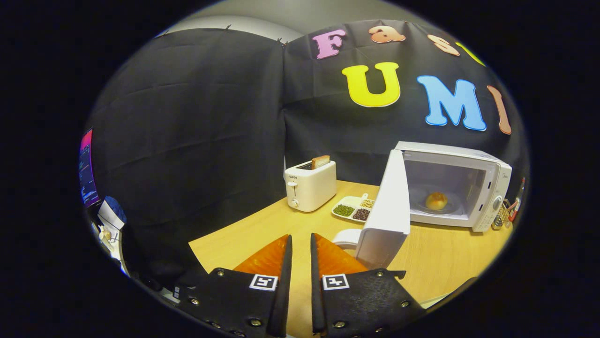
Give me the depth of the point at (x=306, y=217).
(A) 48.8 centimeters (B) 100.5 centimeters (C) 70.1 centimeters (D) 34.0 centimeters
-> (A)
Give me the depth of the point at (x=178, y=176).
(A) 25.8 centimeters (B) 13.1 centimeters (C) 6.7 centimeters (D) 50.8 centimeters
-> (D)
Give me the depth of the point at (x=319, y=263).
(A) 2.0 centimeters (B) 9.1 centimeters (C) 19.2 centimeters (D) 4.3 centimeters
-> (B)
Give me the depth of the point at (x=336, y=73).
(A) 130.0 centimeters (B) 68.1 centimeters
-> (B)
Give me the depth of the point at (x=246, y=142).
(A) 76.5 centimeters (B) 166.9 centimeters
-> (A)
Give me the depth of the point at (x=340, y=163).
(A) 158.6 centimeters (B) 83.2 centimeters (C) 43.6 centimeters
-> (B)
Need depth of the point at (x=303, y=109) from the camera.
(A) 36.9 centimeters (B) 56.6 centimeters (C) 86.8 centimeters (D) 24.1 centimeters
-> (C)
